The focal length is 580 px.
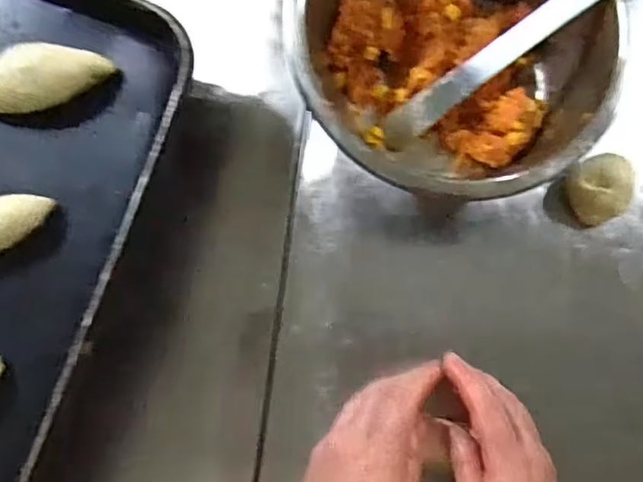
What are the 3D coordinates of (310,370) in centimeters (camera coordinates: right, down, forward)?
(-0.5, 9.3, 41.5)

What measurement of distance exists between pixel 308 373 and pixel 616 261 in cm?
24.1

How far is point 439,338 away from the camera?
16.54 inches

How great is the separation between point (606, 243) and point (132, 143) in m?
0.340

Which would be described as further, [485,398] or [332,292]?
[332,292]

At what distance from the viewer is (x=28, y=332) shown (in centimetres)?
40.2

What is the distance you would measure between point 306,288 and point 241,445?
119mm

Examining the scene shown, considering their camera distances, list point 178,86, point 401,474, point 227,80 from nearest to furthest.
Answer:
point 401,474, point 178,86, point 227,80

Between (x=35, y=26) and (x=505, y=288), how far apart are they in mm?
372

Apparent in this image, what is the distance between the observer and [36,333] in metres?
0.400

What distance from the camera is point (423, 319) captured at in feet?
1.379

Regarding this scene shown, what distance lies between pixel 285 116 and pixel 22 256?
0.198m

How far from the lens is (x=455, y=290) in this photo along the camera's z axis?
422mm

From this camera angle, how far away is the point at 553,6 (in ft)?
1.172

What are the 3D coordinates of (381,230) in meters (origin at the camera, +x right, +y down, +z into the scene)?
(0.047, -0.007, 0.422)

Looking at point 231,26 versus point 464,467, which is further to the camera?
point 231,26

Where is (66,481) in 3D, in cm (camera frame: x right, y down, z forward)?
(-15.6, 15.2, 38.4)

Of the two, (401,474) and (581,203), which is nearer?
(401,474)

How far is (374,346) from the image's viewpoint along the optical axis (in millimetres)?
417

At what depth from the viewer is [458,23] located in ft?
1.323

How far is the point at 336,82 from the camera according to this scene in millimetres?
425

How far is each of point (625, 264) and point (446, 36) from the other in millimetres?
210

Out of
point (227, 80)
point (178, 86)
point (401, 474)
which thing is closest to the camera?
point (401, 474)
